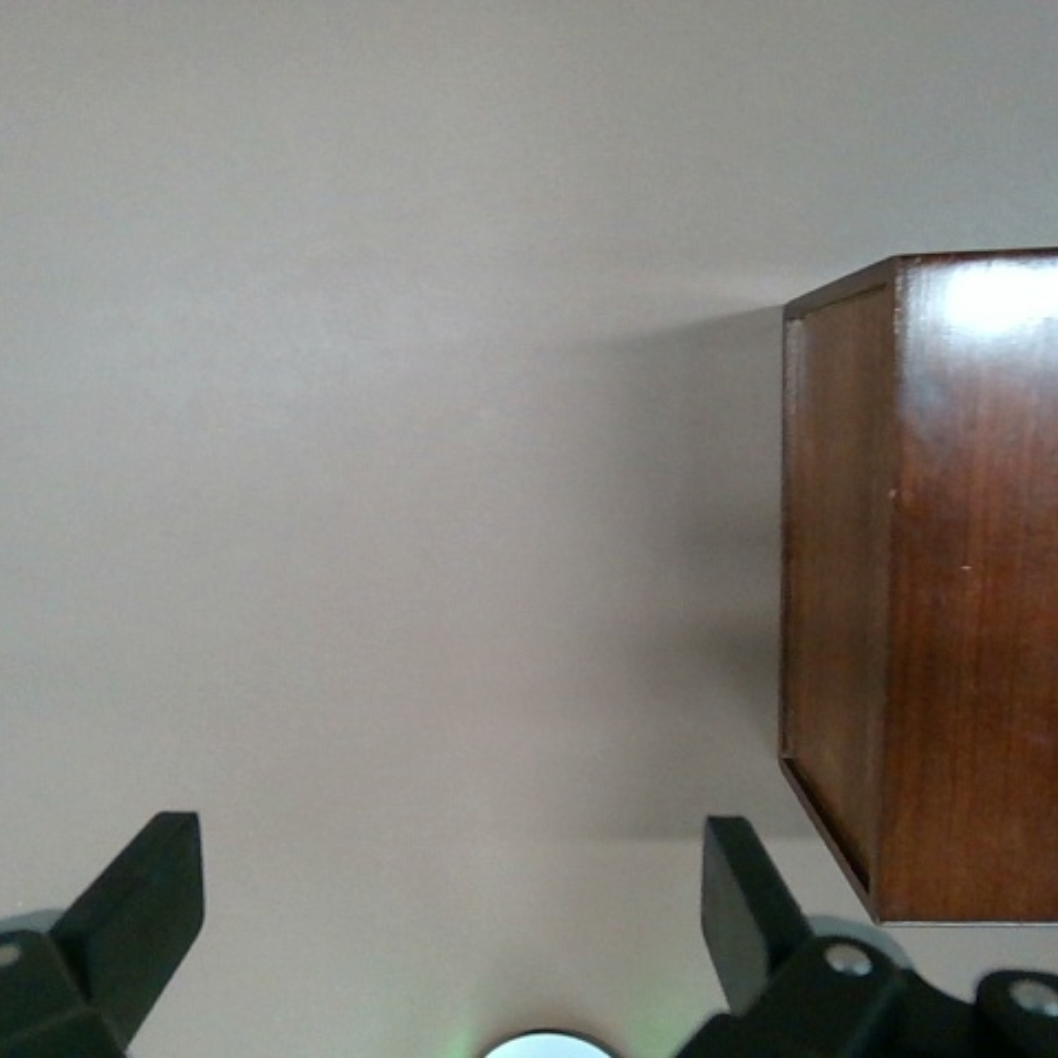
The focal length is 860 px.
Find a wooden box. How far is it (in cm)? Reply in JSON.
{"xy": [995, 408], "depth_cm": 40.7}
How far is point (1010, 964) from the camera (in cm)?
66.7
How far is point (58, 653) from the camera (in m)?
0.685
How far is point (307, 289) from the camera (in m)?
0.629
